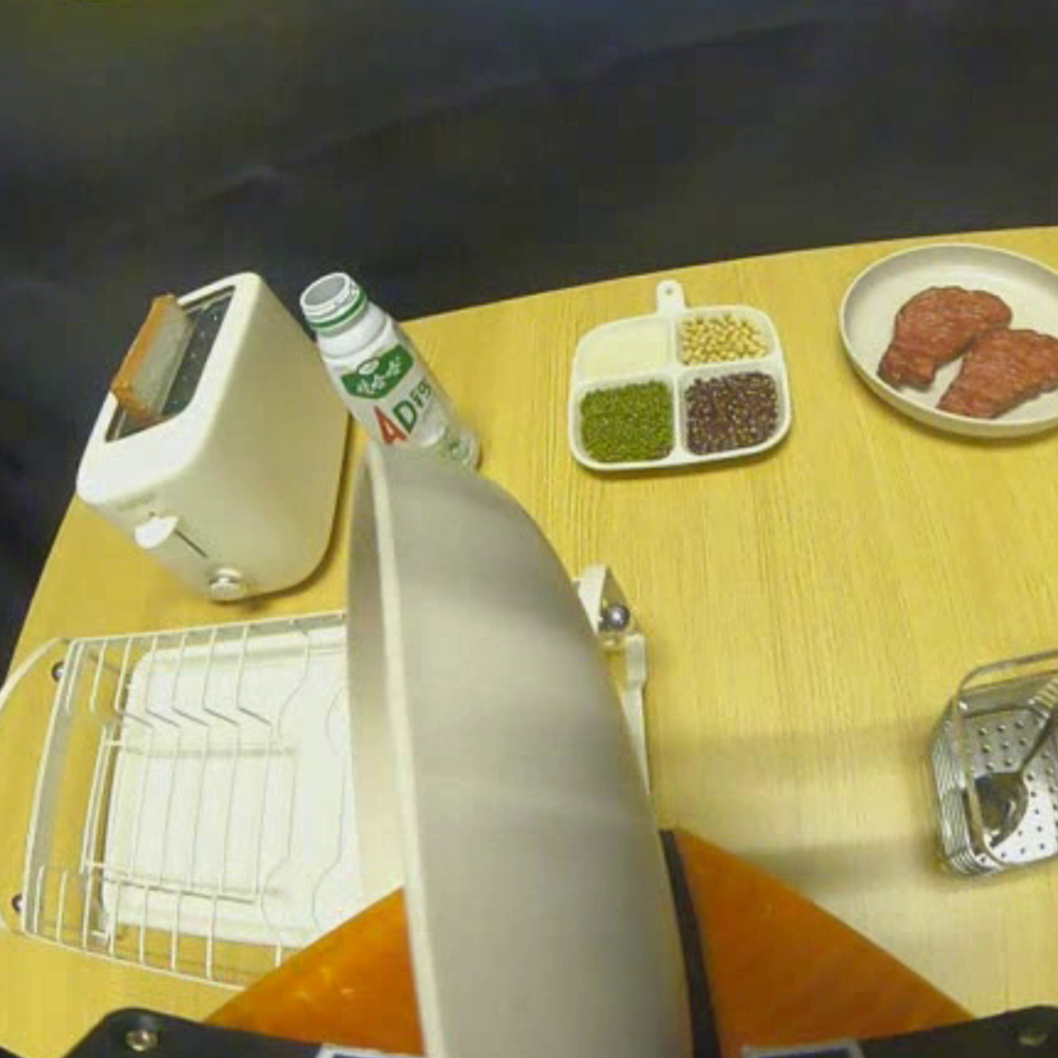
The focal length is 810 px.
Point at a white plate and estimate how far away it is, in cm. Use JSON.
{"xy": [1042, 298], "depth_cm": 53.3}
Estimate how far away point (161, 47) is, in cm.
50.5
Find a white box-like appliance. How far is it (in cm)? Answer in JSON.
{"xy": [212, 478], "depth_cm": 44.7}
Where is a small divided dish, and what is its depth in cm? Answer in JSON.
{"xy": [638, 348], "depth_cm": 59.9}
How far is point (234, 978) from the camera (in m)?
0.398
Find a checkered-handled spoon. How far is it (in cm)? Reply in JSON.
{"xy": [1000, 791], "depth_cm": 35.5}
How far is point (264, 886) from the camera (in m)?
0.429
